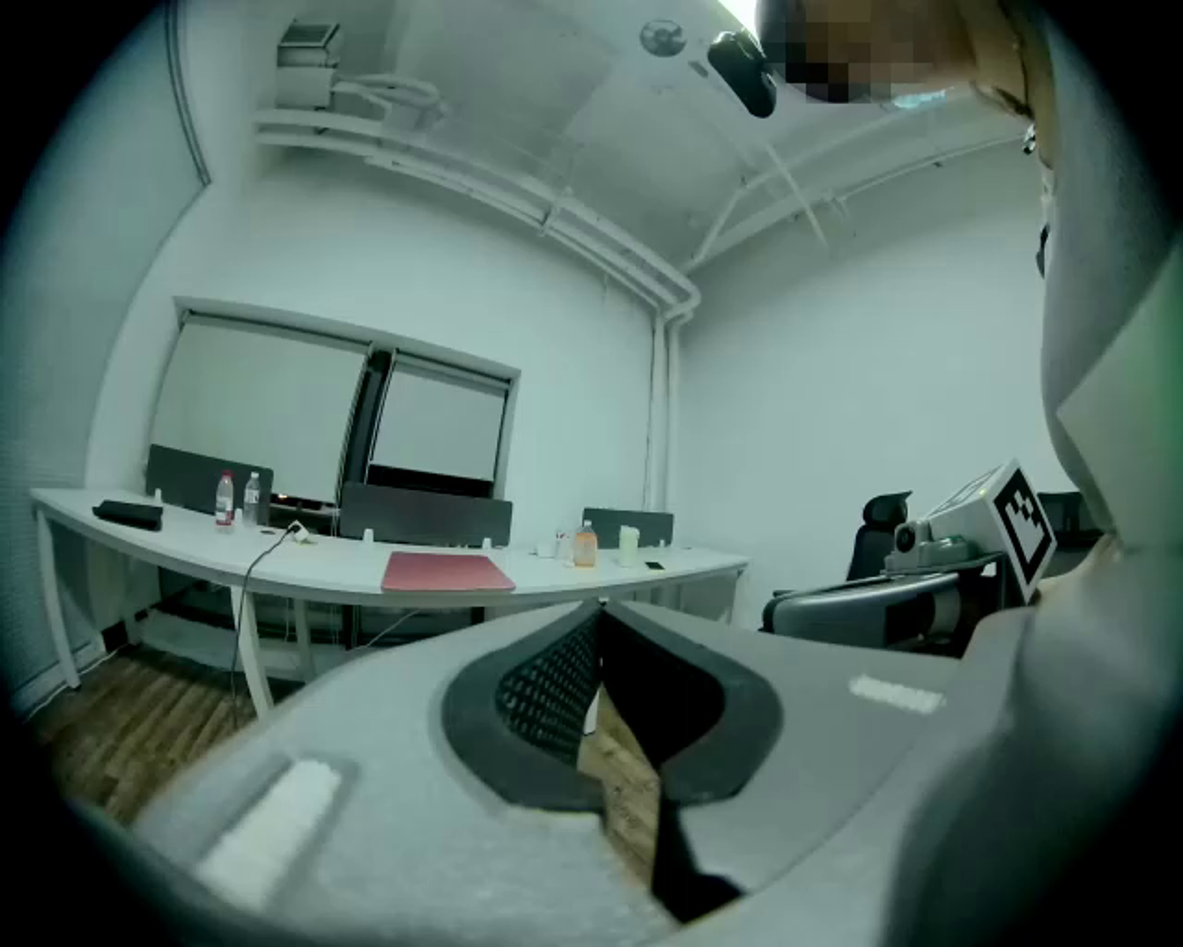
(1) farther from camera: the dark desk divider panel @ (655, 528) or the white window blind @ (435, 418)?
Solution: The dark desk divider panel is the more distant one.
